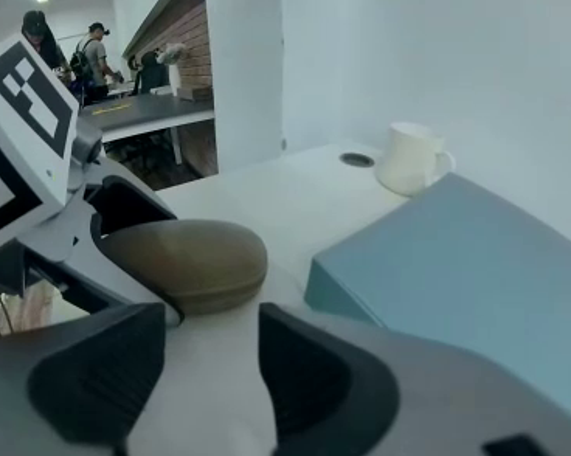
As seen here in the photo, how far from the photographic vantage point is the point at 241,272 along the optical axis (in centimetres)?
16.7

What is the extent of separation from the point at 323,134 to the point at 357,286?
0.54 meters

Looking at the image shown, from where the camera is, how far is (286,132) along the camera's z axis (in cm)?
53.4

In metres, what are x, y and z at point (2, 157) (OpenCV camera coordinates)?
(-0.090, -0.020, 0.037)

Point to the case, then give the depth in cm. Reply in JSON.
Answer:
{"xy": [179, 264], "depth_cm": 14.7}

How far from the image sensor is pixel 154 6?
102.1cm

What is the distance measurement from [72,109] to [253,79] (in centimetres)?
54.8

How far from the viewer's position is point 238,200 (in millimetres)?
328

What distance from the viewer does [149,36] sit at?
1.70 m

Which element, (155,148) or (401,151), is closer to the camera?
(401,151)

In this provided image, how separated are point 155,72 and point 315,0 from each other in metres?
2.11

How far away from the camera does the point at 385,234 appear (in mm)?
194

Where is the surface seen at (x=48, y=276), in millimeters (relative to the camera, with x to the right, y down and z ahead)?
(-121, 33, 83)

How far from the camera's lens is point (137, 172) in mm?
1931

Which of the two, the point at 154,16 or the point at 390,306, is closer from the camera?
the point at 390,306

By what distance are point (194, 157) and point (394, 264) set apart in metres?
1.92

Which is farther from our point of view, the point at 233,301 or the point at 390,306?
the point at 233,301

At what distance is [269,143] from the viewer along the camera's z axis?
0.59 m
